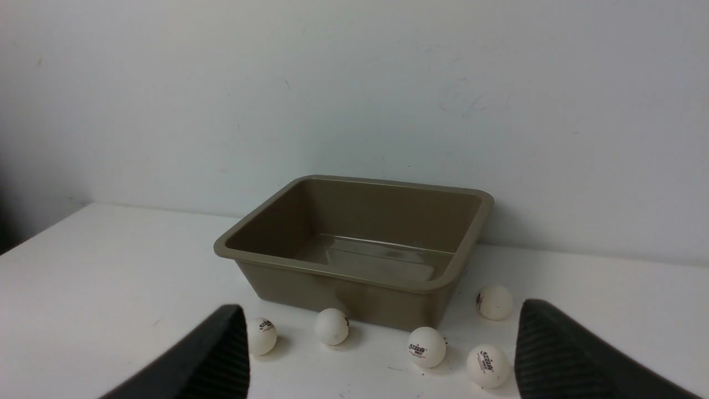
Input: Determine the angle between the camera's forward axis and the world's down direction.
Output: 63°.
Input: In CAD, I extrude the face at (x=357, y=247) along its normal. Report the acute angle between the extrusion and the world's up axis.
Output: 2°.
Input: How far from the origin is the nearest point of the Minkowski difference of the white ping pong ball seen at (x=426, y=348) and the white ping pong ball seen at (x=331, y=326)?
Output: 76 millimetres.
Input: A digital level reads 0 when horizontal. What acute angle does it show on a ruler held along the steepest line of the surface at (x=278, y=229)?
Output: 76°.
